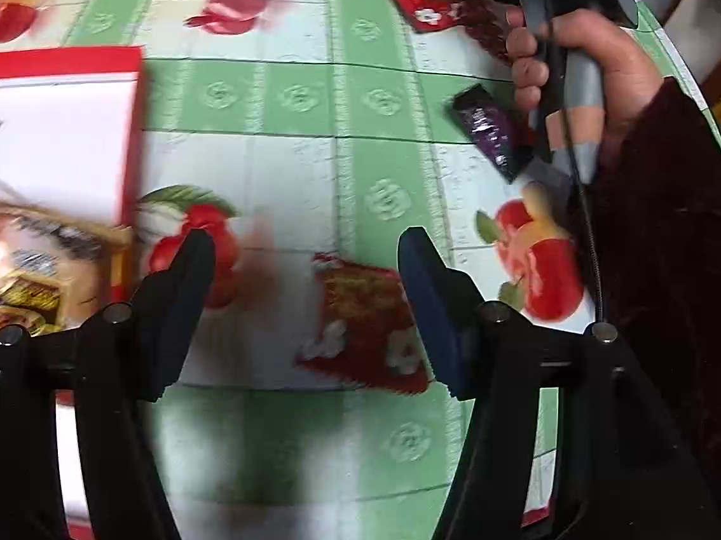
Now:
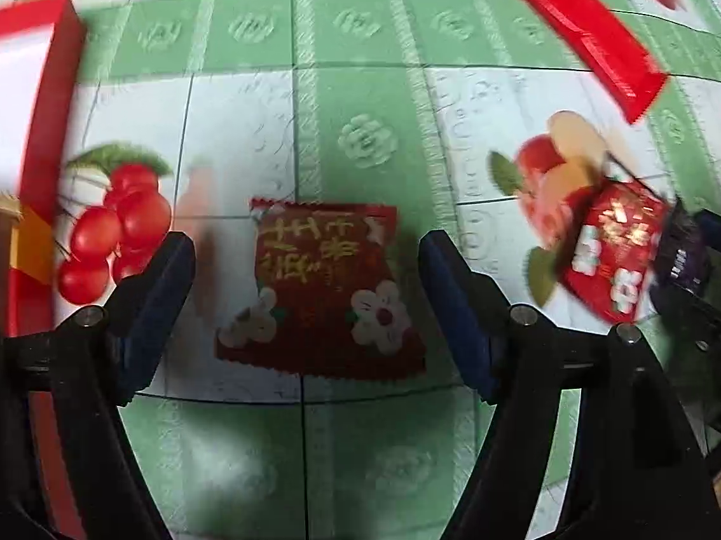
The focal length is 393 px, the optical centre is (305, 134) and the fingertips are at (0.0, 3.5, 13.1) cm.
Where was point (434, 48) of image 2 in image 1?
[439, 128]
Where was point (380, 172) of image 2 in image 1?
[396, 223]
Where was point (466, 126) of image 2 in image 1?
[460, 191]
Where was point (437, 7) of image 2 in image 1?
[443, 92]
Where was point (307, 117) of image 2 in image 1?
[344, 178]
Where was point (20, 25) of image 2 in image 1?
[94, 67]
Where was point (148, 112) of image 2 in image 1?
[213, 162]
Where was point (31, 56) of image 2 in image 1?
[110, 99]
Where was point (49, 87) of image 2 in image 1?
[132, 132]
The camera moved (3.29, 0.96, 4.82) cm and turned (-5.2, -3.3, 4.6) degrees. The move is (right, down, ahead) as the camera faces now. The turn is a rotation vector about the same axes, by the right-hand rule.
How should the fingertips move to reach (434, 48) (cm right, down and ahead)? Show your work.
In image 1: (439, 128)
Lens distortion: too large to triangulate
Depth by eye ≈ 18.2 cm
Right of the camera ≈ 6.3 cm
Down from the camera ≈ -4.2 cm
From the fingertips = (right, down, depth) - fingertips = (6.3, -4.2, 18.2) - (0.0, 3.5, 13.1) = (6.3, -7.7, 5.1) cm
Between the fingers? no
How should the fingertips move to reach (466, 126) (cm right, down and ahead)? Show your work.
In image 1: (460, 191)
Lens distortion: too large to triangulate
Depth by eye ≈ 16.0 cm
Right of the camera ≈ 6.9 cm
Down from the camera ≈ -0.3 cm
From the fingertips = (right, down, depth) - fingertips = (6.9, -0.3, 16.0) - (0.0, 3.5, 13.1) = (6.9, -3.8, 2.9) cm
Between the fingers? no
